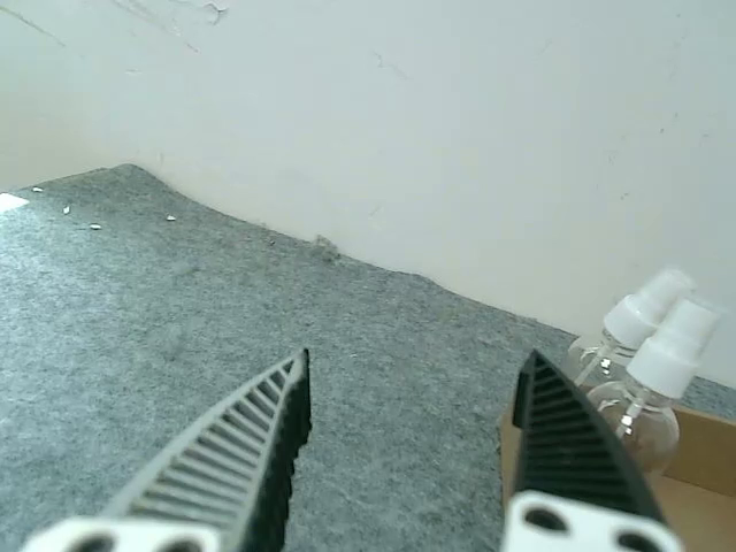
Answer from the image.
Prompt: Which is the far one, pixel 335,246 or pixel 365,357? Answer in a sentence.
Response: Between pixel 365,357 and pixel 335,246, the one that lies farther from the camera is pixel 335,246.

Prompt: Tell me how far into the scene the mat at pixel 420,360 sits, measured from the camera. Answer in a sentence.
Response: The scene depth at the mat at pixel 420,360 is 386 millimetres.

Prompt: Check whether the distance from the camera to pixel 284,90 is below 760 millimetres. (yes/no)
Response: Yes.

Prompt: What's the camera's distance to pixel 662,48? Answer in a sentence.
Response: The camera sees pixel 662,48 at a depth of 364 millimetres.

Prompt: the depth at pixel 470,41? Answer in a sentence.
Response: Pixel 470,41 appears at a camera distance of 403 millimetres.

